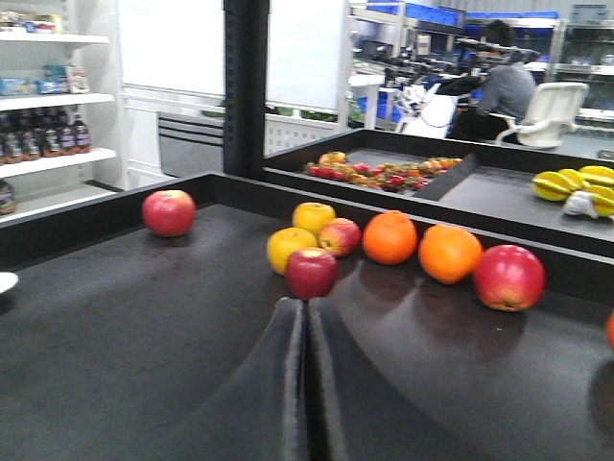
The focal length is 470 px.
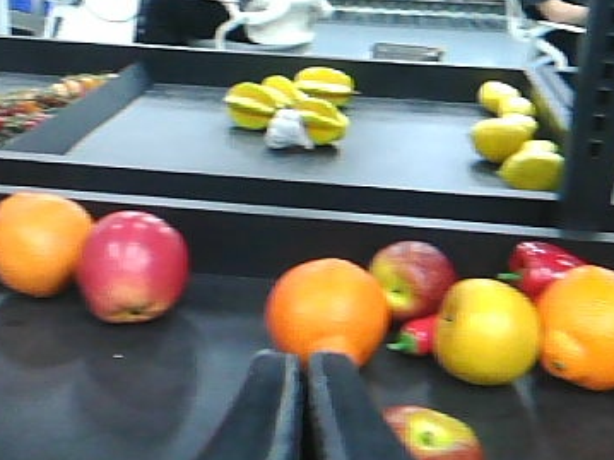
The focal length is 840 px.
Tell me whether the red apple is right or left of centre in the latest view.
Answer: Left
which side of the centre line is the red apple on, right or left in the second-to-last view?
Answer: Right
